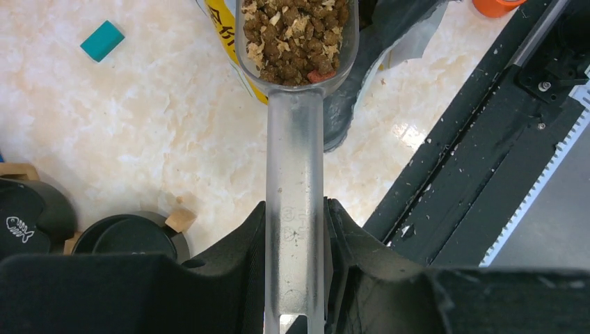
length of the small teal block near <105, 38> = 50mm
the small teal block near <105, 38> camera distance = 390mm
the scoop depth = 119mm
